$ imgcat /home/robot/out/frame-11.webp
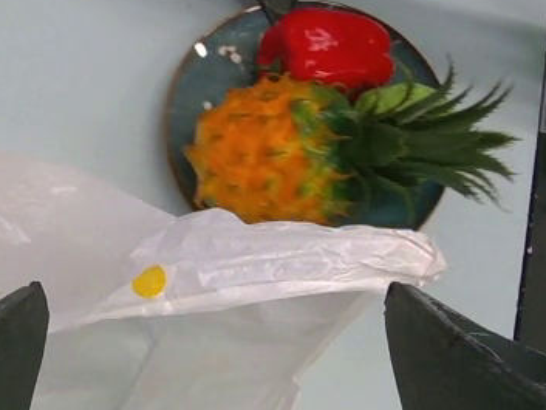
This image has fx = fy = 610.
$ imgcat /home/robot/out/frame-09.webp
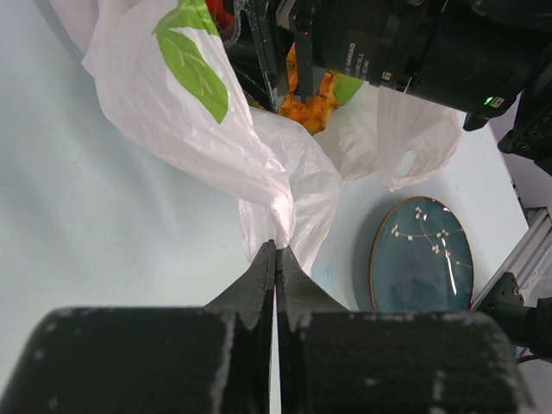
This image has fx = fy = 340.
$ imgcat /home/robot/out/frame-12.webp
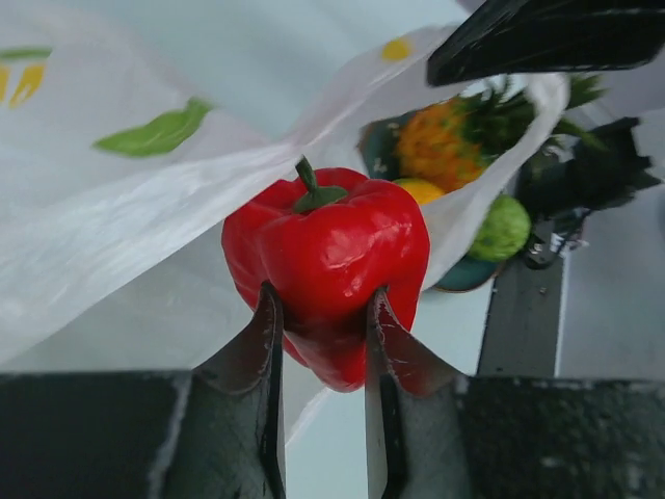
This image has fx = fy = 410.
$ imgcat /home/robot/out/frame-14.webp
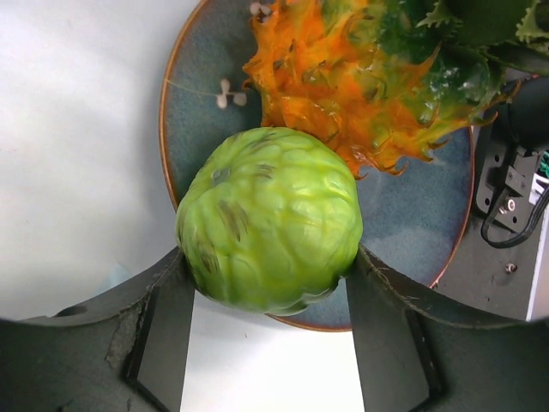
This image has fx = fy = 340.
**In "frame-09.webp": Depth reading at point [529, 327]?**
48.3 centimeters.

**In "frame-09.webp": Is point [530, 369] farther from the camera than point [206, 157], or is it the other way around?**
Point [530, 369].

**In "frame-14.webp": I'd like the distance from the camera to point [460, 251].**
26.9 centimeters.

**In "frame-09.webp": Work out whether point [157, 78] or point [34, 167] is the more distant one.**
Point [34, 167].

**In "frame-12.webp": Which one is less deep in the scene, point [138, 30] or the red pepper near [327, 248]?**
The red pepper near [327, 248].

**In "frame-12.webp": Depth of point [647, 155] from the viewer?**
40.8 centimeters.

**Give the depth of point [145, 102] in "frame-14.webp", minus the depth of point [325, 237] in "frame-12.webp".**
5.7 centimeters.

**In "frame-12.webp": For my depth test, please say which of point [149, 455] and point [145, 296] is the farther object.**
Point [145, 296].

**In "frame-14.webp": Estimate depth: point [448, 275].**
26.3 centimeters.

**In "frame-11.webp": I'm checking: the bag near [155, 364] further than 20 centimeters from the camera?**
Yep.

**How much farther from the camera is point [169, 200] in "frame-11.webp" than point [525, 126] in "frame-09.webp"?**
27.9 centimeters.

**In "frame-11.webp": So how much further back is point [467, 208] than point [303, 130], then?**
12.9 centimeters.

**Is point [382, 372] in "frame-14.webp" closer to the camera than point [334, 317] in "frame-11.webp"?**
Yep.

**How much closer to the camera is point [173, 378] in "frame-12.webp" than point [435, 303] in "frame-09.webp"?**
44.0 centimeters.

